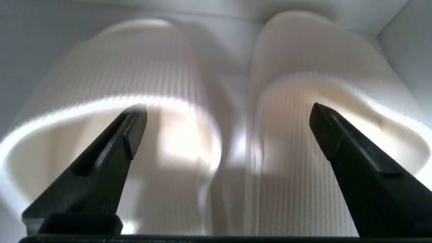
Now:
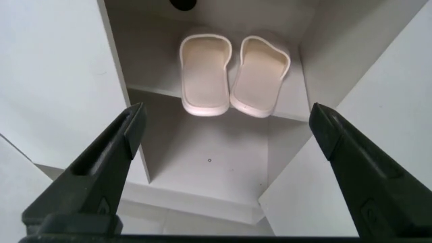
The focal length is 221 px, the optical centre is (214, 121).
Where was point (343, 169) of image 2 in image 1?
on the gripper
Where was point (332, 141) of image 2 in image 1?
on the gripper
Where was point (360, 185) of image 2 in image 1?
on the gripper
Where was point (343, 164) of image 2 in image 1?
on the gripper
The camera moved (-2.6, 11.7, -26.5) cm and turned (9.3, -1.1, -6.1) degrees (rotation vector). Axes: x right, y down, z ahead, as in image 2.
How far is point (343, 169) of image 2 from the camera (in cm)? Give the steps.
Match in image 1: it moves with the camera, so can't triangulate
Depth by eye ≈ 9.8 cm
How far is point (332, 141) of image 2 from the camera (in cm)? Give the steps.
Match in image 1: it moves with the camera, so can't triangulate
Depth by eye ≈ 10.5 cm
